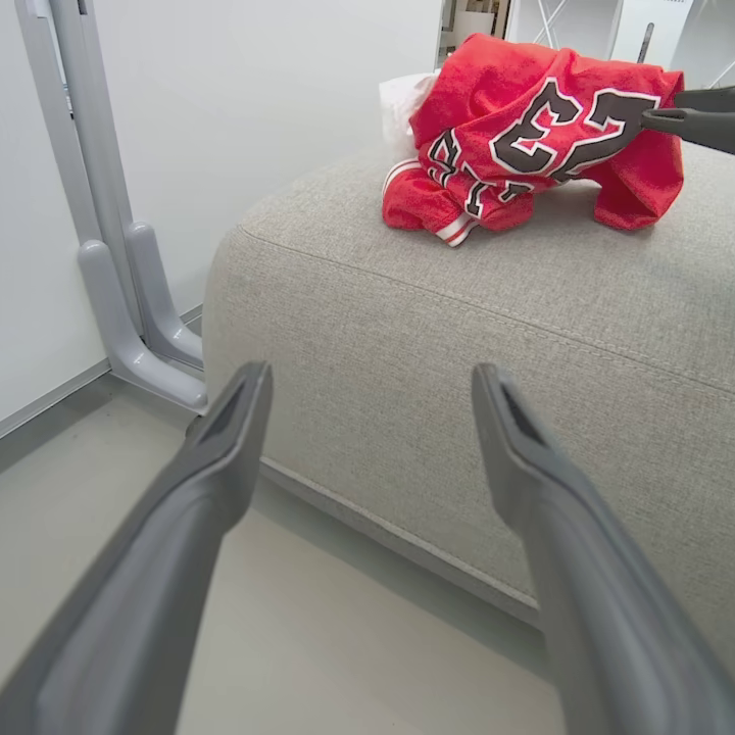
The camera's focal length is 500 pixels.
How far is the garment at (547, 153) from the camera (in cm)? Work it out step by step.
Physical span ≈ 18.4 cm
Edges: (412, 130), (682, 177)
Span in pixels = √((682 - 412)² + (177 - 130)²) = 274 px
Distance from the camera = focal length · physical span / span in pixels = 500 · 18.4 / 274 = 33.6 cm
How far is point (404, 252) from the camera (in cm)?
35.1
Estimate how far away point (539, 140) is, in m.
0.311
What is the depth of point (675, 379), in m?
0.274
